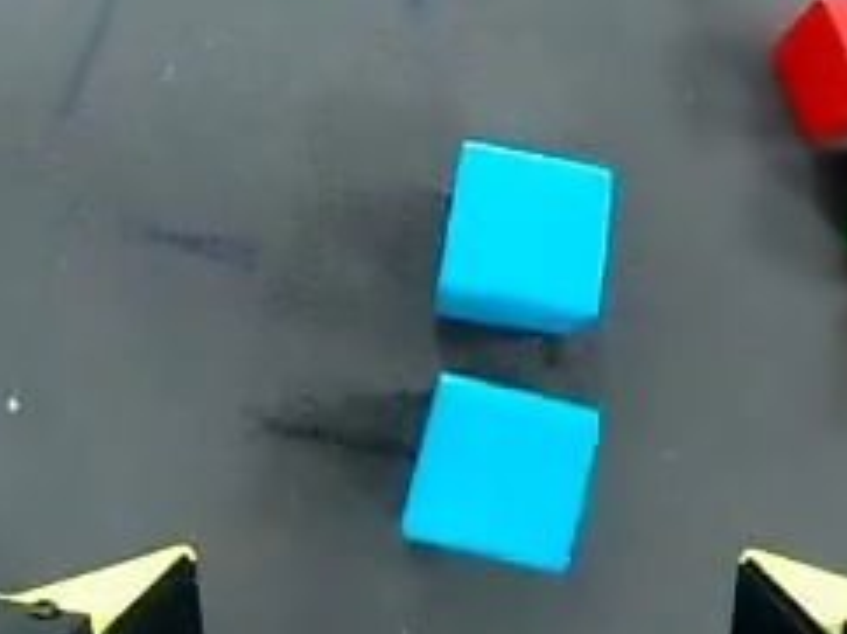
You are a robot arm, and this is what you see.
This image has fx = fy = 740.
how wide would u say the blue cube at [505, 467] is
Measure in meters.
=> approximately 0.031 metres
